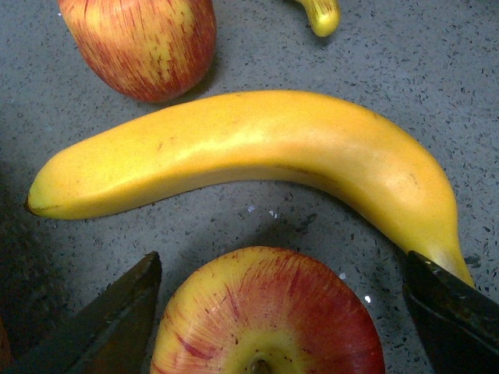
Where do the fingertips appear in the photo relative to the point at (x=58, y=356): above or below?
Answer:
above
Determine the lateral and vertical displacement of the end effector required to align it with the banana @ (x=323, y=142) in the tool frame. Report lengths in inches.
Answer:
0.8 inches right, then 1.0 inches up
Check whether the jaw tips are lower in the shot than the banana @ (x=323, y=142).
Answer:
yes
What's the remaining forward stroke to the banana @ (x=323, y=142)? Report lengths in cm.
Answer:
~3.5 centimeters
